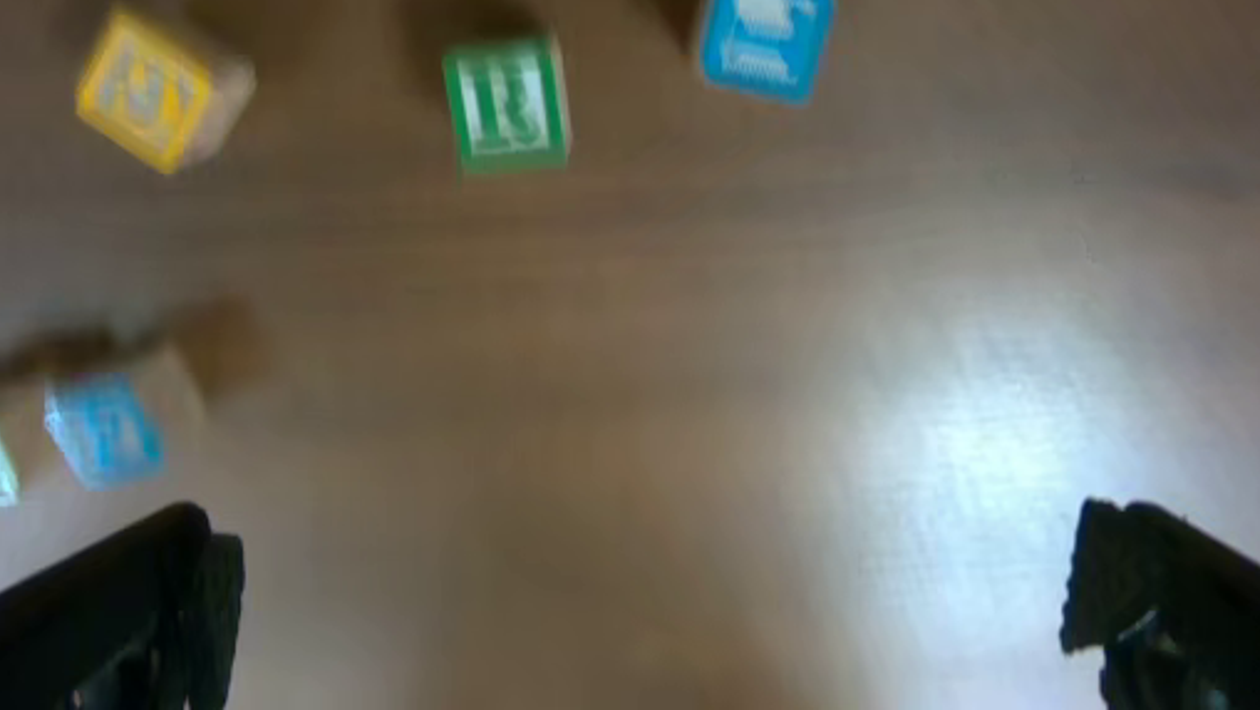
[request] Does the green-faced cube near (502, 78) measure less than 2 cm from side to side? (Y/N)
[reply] N
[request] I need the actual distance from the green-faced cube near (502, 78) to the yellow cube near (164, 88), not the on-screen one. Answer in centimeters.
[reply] 9.4
